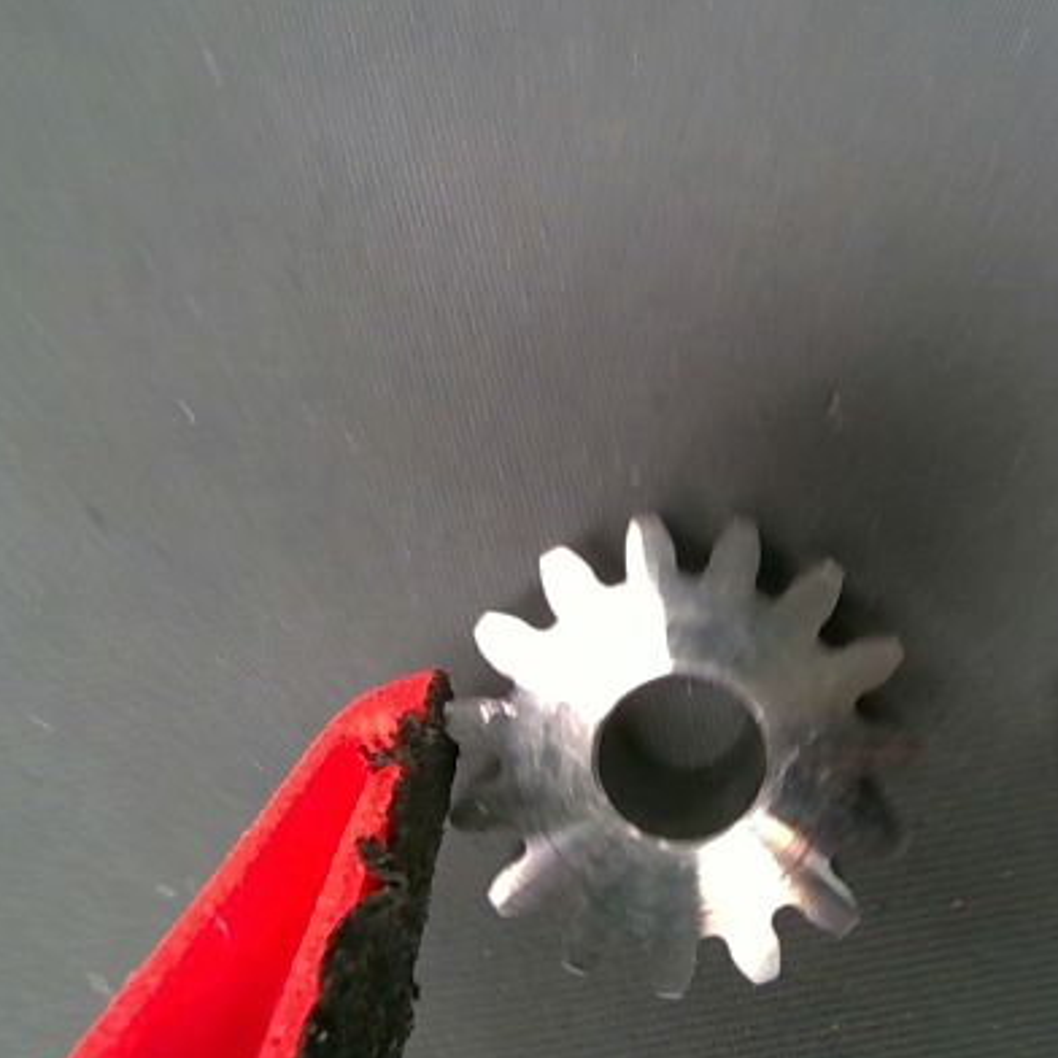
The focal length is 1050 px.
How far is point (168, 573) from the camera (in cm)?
11.2
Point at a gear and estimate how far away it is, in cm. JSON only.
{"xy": [654, 883], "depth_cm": 9.1}
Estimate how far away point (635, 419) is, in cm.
11.2
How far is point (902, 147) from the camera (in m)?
0.11
